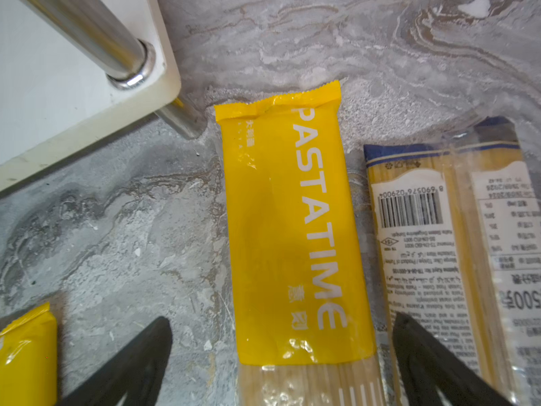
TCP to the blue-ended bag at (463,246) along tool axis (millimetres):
34
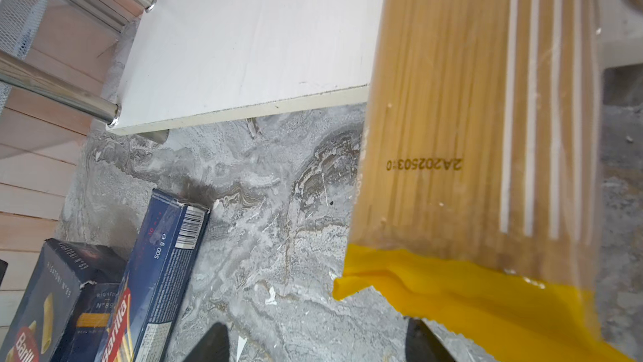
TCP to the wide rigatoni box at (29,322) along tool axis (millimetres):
157
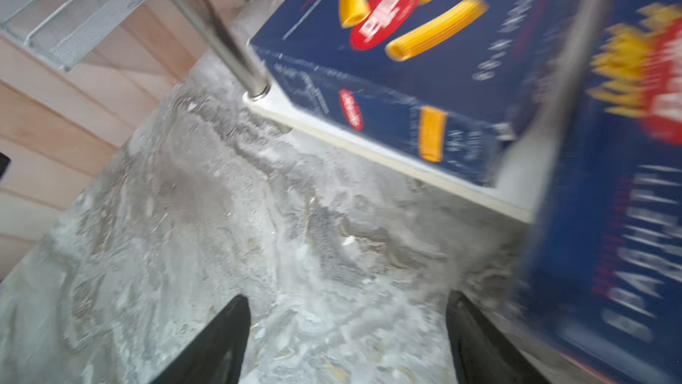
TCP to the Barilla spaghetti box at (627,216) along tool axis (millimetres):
22
